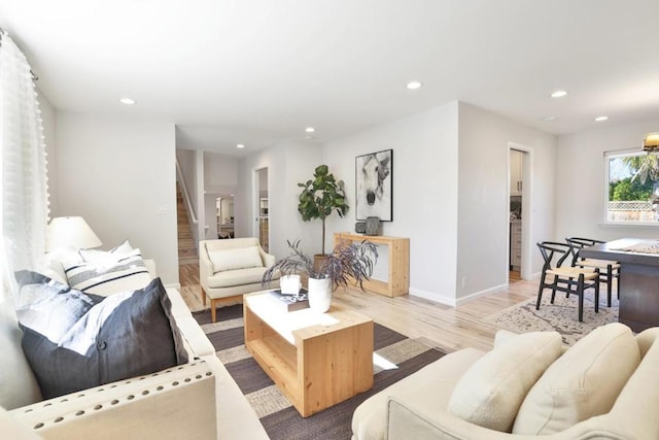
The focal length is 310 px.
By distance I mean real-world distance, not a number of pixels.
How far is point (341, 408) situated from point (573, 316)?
2.87m

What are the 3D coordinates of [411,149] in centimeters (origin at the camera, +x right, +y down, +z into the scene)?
(108, -92, 404)

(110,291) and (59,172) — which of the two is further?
(59,172)

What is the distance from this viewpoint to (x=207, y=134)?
16.2 feet

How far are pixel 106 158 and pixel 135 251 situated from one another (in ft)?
6.45

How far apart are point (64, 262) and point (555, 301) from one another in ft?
16.2

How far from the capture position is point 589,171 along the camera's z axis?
482cm

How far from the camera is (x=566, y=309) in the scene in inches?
135

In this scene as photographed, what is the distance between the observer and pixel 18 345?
953 millimetres

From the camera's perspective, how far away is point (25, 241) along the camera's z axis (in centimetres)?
194

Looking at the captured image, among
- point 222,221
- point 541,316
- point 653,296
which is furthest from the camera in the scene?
point 222,221

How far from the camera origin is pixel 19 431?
0.58 m

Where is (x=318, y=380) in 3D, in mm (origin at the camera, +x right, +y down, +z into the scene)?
(-62, 926, 1764)

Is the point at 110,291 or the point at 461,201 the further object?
the point at 461,201

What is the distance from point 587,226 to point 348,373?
5060 mm

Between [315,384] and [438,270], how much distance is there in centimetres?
248

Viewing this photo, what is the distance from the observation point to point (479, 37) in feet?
7.02

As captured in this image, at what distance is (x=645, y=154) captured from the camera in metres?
4.36

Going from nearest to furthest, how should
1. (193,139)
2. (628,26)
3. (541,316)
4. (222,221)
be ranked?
(628,26)
(541,316)
(193,139)
(222,221)

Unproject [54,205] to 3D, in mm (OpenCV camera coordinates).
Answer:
(-3186, -167, 3539)

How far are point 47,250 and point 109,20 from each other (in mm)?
1940

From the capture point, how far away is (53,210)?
11.5 ft

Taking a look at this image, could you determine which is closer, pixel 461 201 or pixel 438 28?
pixel 438 28
